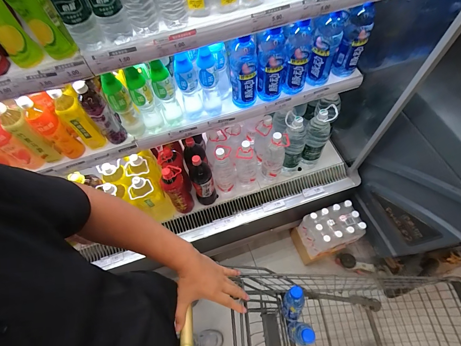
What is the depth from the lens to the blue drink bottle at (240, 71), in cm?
80.1
